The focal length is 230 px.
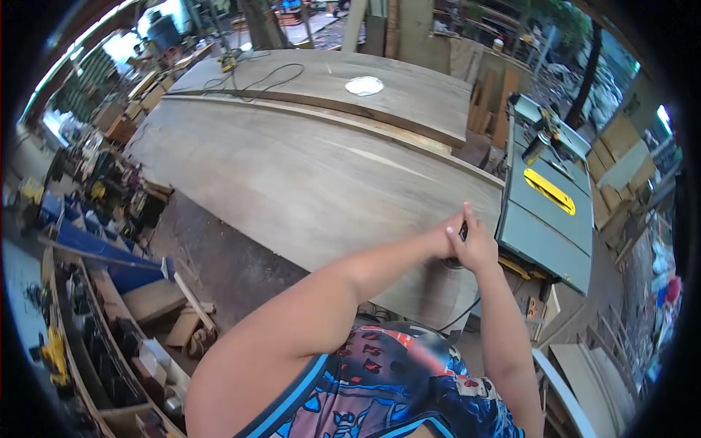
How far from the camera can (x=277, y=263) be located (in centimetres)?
161.1

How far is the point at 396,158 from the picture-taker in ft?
2.448

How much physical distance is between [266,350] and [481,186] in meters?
0.787

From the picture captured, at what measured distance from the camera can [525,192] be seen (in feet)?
2.169

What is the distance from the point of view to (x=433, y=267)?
1.955 feet

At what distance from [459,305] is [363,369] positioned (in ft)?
1.607

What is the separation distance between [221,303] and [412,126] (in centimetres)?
165.7

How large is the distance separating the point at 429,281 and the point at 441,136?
20.77 inches

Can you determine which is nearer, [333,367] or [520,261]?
[333,367]

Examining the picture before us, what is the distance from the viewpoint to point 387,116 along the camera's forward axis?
80.8cm

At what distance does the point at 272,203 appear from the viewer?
2.346ft

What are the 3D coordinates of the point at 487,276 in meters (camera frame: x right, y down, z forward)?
(0.288, 0.102, 0.381)

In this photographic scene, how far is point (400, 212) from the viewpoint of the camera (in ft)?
2.147

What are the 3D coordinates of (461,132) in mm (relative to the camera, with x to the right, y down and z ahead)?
(459, -370, 747)

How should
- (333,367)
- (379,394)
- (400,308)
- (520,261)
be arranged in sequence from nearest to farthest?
(379,394)
(333,367)
(400,308)
(520,261)

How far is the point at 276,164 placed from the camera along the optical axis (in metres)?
0.765

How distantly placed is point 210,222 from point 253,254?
58.3cm

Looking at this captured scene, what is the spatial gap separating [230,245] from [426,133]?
5.108ft

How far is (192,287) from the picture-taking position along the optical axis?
1497 millimetres

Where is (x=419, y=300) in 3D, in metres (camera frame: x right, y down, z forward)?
(0.203, 0.205, 0.572)

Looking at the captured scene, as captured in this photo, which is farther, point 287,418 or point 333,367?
point 333,367

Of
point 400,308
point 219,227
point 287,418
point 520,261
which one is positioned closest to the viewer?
point 287,418

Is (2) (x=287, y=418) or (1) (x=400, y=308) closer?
(2) (x=287, y=418)
